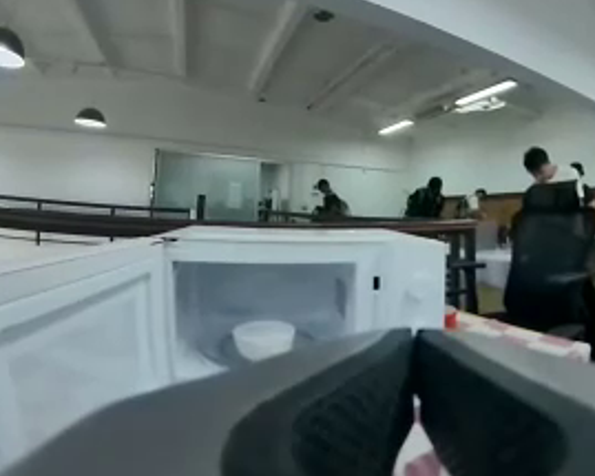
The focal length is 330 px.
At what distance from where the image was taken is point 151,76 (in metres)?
5.577

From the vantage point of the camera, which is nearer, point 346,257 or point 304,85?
point 346,257

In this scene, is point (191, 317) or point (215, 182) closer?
point (191, 317)

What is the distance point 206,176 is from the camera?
6.297m

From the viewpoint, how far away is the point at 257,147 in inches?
246.22

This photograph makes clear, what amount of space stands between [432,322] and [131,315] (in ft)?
1.396

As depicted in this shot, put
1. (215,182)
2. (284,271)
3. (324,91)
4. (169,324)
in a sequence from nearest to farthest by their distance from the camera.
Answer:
(169,324), (284,271), (324,91), (215,182)

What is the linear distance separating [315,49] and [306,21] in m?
0.763

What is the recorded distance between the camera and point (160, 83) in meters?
5.630

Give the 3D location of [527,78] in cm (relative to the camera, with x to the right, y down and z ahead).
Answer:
(173.6, -120.2, 194.9)

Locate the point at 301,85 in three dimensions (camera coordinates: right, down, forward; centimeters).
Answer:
(-2.1, -271.0, 567.7)

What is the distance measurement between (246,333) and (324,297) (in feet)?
0.884

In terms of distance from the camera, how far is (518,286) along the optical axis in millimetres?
1430

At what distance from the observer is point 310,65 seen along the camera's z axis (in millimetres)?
4943

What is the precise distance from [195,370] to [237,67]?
5821mm

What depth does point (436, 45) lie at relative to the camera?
1.725 metres

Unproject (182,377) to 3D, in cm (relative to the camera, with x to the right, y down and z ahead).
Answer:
(-17.8, 21.1, 52.2)

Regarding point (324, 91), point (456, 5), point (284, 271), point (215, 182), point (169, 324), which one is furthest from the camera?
point (215, 182)

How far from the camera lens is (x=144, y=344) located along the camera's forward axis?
461 millimetres

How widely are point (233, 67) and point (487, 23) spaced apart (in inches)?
185.64

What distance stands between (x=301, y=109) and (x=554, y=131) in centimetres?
461.5

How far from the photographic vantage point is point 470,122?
5136mm

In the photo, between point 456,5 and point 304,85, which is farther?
point 304,85
